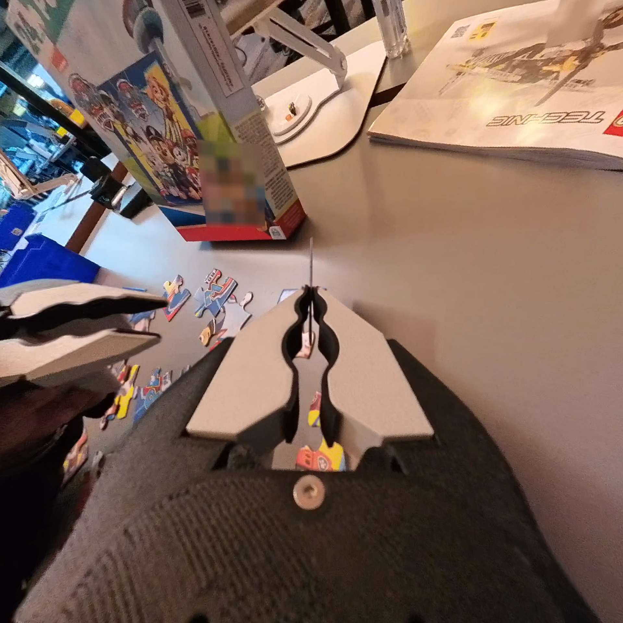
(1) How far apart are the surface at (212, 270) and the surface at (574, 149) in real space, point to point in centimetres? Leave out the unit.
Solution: 31.4
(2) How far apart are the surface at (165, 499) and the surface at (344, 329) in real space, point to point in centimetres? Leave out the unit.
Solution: 7.0
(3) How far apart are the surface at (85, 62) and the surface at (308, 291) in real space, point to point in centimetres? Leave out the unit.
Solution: 25.7
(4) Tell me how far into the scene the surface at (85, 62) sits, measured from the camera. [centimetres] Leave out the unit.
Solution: 19.9
